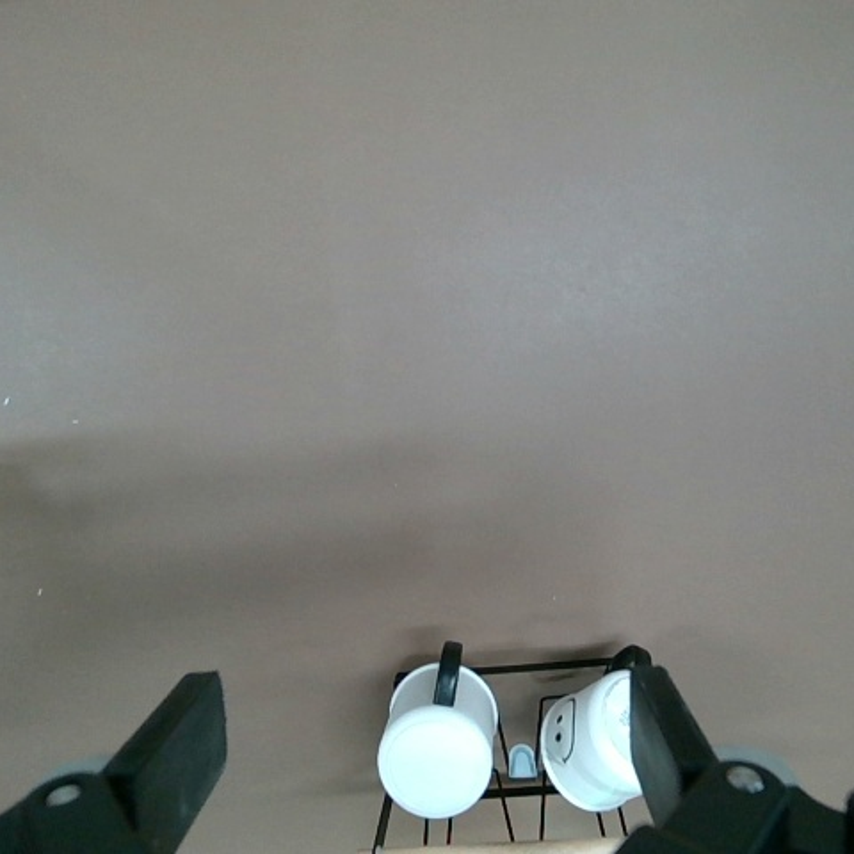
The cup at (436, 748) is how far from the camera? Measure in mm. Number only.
523

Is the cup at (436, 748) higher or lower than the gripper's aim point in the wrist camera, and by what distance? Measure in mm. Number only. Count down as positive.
224

